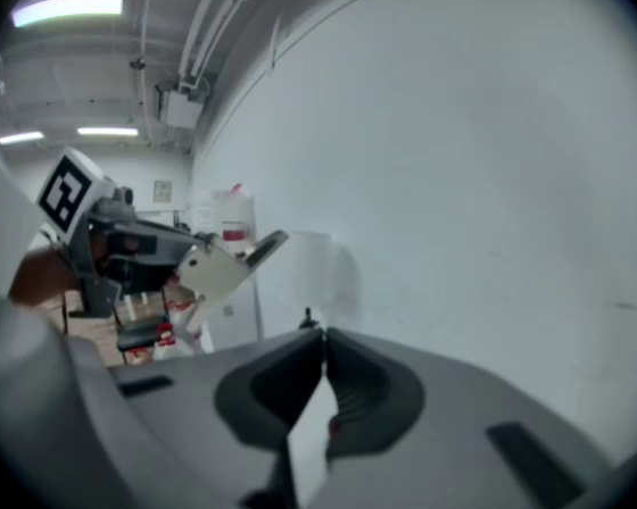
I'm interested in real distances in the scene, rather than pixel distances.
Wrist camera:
<question>How far are pixel (438, 153) and pixel (182, 244) from each other?</question>
<answer>45.8 cm</answer>
<question>How far are pixel (184, 168) and pixel (458, 126) from each other?</question>
<answer>567.9 cm</answer>
<question>How far are pixel (313, 128) and pixel (193, 166) from each other?</question>
<answer>439.0 cm</answer>
<question>Need the farther of pixel (313, 128) and pixel (458, 126) from the camera.</question>
<answer>pixel (313, 128)</answer>
<question>what is distance of pixel (184, 168) to the camera</question>
<answer>371.7 cm</answer>
<question>Compute the depth of pixel (182, 244) in camera coordinates.</question>
<answer>14.8 cm</answer>
